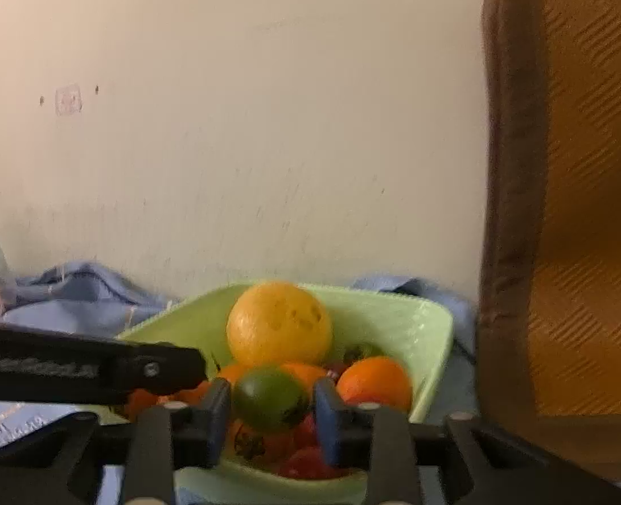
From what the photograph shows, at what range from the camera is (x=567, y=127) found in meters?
0.221

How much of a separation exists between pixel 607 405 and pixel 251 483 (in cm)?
21.0

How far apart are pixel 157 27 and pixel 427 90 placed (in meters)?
0.212

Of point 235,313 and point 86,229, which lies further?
point 86,229

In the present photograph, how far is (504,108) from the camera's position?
233 mm

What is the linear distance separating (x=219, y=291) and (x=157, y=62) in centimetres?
19.1

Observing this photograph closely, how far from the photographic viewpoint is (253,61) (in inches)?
11.23

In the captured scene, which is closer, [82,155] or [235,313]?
[235,313]

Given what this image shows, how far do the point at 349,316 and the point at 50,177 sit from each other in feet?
1.069

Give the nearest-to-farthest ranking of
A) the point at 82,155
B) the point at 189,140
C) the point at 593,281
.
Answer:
the point at 593,281
the point at 189,140
the point at 82,155

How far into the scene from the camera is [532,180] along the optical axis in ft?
0.795

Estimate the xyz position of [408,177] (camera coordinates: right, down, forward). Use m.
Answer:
(0.068, -0.052, 0.287)

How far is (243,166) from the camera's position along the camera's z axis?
1.039 feet

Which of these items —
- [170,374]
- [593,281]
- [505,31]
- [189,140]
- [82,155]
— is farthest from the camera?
[82,155]

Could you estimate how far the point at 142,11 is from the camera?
0.949ft

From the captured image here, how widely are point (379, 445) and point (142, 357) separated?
77 millimetres

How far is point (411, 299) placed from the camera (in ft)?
0.866

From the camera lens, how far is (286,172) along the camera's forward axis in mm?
310

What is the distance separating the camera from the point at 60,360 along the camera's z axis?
3.71 inches

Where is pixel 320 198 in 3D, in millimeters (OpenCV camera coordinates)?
(8, -40, 311)

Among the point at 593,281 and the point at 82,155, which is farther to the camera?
the point at 82,155

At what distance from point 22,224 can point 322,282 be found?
34.8 centimetres

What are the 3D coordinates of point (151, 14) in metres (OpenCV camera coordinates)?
(-0.122, -0.196, 0.289)
